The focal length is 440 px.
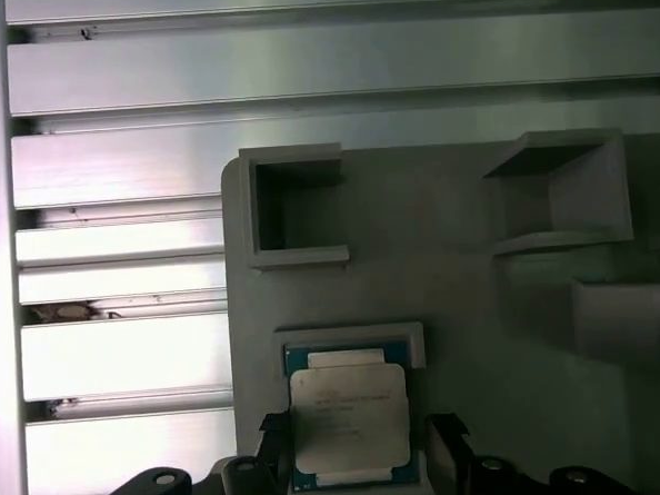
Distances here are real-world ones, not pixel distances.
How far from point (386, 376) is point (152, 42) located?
0.169 metres

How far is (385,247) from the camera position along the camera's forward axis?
178 mm

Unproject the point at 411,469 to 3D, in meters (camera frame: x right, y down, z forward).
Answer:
(0.031, 0.083, 0.161)

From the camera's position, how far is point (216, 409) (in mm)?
177

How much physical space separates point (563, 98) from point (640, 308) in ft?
0.323

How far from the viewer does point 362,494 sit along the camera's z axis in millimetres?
171

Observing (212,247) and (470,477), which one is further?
(212,247)

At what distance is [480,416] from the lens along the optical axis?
0.175 metres

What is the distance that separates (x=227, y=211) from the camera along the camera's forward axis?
180 mm

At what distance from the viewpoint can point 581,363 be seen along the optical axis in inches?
6.96

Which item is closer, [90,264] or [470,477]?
[470,477]

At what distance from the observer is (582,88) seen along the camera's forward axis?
0.631ft

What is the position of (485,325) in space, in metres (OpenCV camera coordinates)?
(0.063, 0.032, 0.177)

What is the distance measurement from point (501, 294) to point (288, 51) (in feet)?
0.446

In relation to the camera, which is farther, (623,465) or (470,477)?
(623,465)

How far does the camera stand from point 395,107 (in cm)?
19.1

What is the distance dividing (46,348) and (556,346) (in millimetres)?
210

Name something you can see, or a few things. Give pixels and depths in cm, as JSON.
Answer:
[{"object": "cpu", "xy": [345, 417], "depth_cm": 16.0}, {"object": "grey tray", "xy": [478, 288], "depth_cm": 17.8}]
